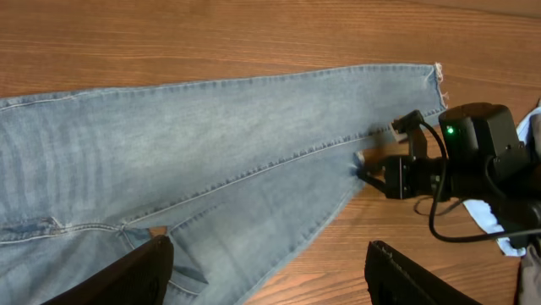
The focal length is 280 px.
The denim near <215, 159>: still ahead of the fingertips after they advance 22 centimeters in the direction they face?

Yes

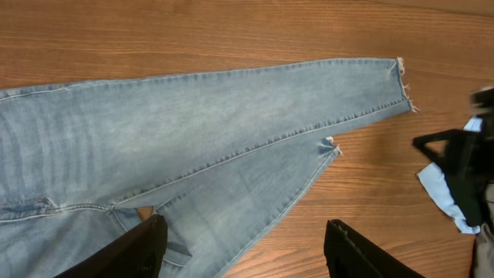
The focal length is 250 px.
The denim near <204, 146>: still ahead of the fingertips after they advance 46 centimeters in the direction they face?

No

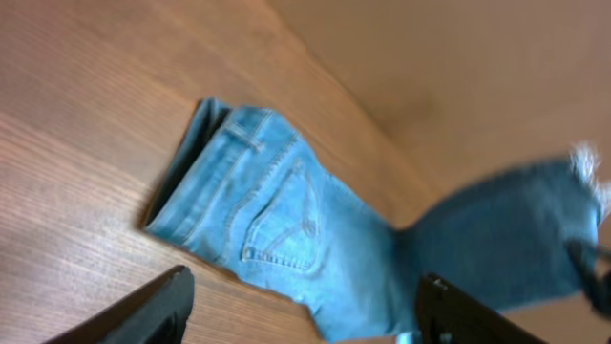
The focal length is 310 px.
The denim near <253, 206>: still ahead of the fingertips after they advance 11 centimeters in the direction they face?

Yes

